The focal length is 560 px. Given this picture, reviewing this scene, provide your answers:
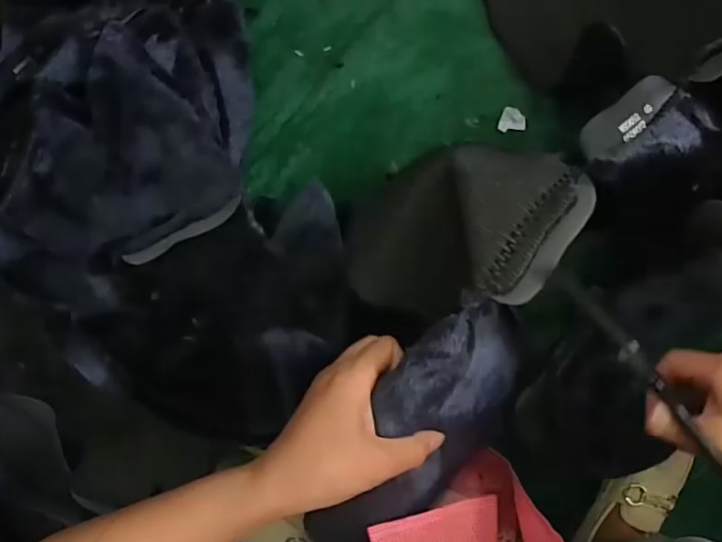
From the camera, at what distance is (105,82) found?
321 millimetres

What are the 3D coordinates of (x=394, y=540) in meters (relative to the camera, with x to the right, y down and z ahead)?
(0.017, 0.162, 0.314)

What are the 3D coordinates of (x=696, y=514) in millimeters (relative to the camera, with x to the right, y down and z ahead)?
(424, 303, 575)

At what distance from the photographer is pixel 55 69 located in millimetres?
342

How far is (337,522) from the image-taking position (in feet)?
1.115

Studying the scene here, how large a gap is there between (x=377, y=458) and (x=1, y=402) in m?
0.472

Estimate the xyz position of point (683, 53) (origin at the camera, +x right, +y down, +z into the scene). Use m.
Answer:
(0.211, -0.161, 0.324)

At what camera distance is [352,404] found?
300mm

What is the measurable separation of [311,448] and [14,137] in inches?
11.29

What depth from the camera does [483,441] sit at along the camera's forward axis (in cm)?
38.5

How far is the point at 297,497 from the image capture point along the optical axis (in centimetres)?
27.7

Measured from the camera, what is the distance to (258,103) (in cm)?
44.8

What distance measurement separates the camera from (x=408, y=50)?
1.403ft

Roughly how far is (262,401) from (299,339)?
0.059 m

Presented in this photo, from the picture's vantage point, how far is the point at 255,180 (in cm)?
46.8
